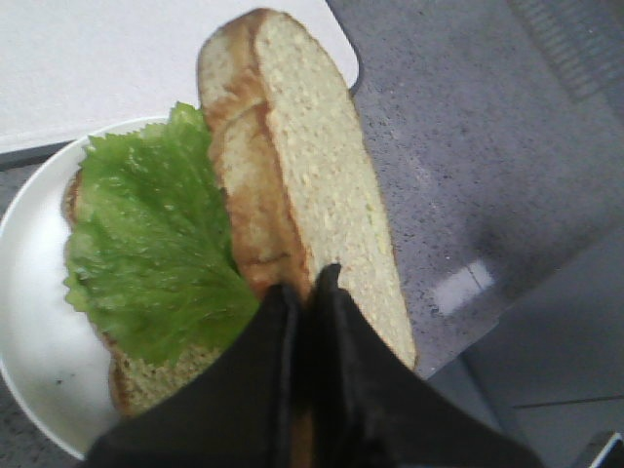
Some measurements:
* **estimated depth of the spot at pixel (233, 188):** 11.8 centimetres
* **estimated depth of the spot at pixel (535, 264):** 39.5 centimetres
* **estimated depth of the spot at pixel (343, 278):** 13.9 centimetres
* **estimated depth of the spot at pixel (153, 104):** 28.2 centimetres
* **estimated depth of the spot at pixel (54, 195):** 23.2 centimetres
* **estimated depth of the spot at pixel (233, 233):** 11.9 centimetres
